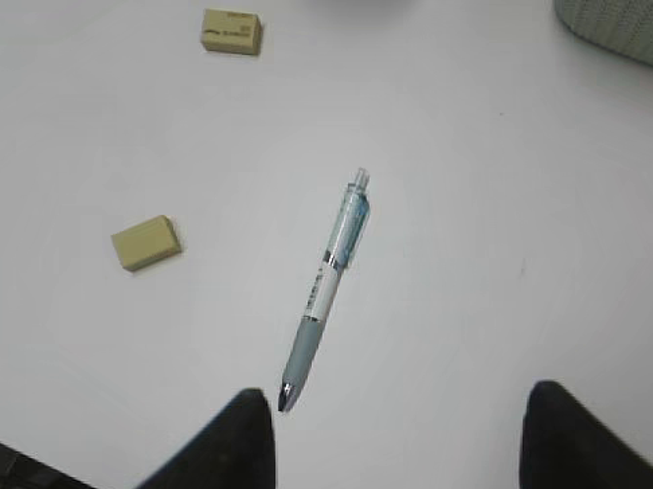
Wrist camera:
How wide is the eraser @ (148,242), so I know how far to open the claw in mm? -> My estimate is 33 millimeters.
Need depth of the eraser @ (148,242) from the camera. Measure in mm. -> I'd say 375 millimeters.
